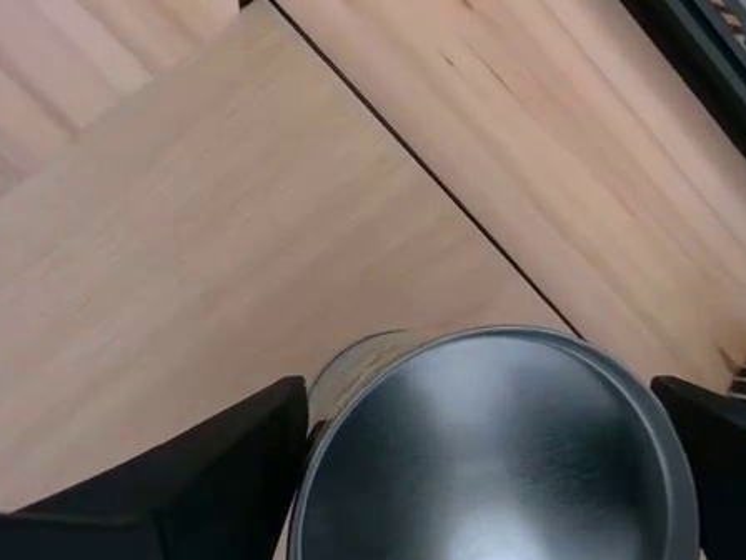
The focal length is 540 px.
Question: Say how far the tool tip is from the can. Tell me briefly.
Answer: The gap between the jaw tips and the can is about 0.023 m.

